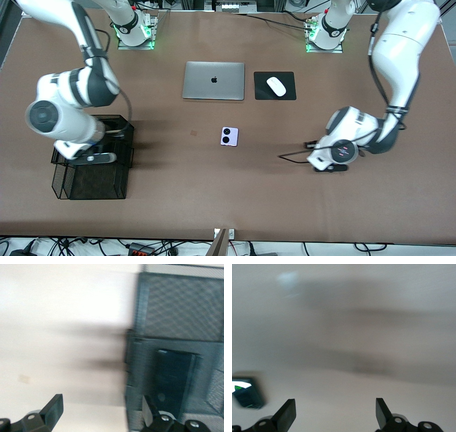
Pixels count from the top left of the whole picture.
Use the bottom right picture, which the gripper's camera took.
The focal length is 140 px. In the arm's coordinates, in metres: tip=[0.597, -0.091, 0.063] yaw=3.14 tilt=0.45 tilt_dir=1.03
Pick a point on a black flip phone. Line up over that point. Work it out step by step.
Black flip phone: pixel (247, 393)
Where the gripper would land: (348, 368)
Gap right in the picture ~ -0.230 m
Gap up in the picture ~ -0.091 m
Picture right, in the arm's axes = (cos(yaw), sin(yaw)) = (cos(3.14), sin(3.14)) = (-1.000, 0.002)
Picture up, in the arm's axes = (-sin(yaw), cos(yaw)) = (-0.002, -1.000)
Move = gap right * picture right + gap up * picture up = -0.230 * (-1.000, 0.002) + (-0.091) * (-0.002, -1.000) = (0.230, 0.091) m
Goal = tip + move = (0.597, -0.091) + (0.230, 0.091) = (0.827, 0.000) m
Length of the move = sqrt(0.230**2 + 0.091**2) = 0.247 m
Lined up before the move (within 0.02 m)? 0.247 >= 0.02, so no
